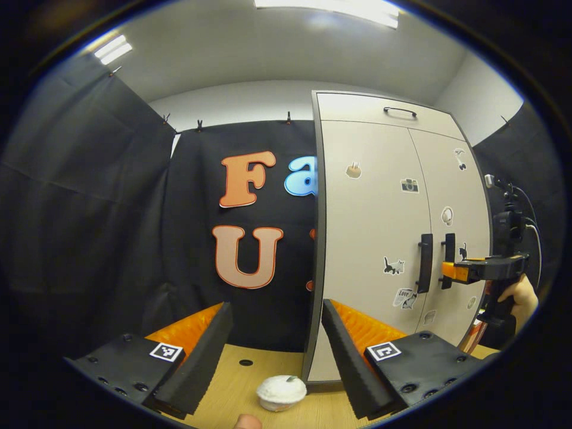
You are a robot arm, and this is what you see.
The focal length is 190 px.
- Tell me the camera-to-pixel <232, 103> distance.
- About 148.2 cm
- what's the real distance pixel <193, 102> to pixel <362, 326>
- About 228.0 cm
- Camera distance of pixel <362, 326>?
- About 9.4 cm
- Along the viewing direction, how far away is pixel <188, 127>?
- About 92.3 cm
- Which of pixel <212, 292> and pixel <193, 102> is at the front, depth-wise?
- Pixel <212, 292>
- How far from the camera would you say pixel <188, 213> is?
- About 77.7 cm
